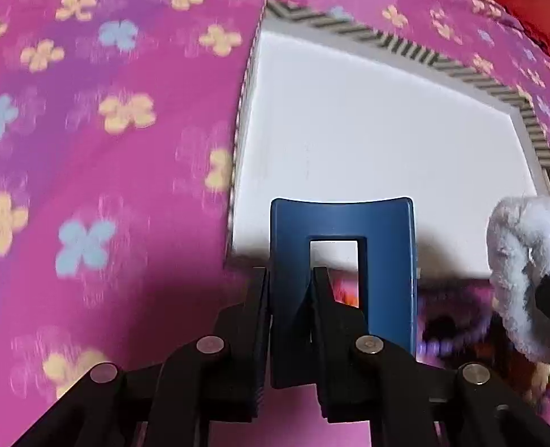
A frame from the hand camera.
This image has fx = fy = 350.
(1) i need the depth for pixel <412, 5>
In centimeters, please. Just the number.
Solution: 38.9
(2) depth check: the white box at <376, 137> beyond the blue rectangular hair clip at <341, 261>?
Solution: yes
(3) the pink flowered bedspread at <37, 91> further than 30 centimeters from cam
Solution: no
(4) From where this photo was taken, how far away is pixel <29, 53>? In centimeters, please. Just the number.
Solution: 21.8
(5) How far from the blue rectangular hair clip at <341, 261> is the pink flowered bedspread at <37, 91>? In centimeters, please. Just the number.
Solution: 25.7
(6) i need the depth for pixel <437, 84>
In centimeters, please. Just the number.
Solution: 32.1
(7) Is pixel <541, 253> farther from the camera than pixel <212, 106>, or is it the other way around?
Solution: pixel <212, 106>
